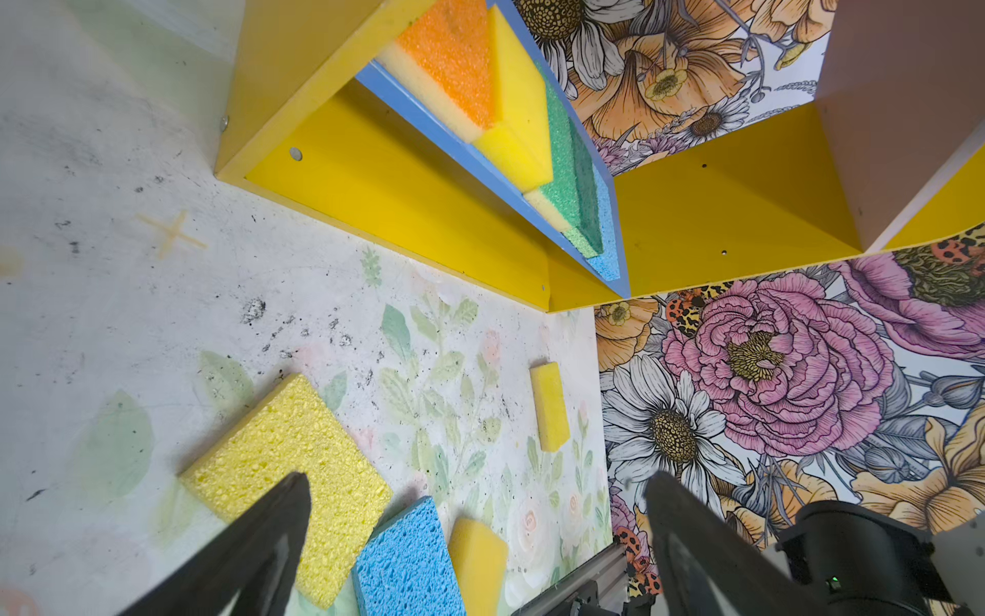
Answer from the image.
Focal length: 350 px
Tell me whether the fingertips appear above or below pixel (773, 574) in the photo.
above
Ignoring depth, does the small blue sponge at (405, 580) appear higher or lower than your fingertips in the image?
lower
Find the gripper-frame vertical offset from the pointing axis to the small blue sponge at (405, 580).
down: 21.7 cm
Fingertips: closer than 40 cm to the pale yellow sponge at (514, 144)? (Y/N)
Y
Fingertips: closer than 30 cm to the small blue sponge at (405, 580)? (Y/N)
Y
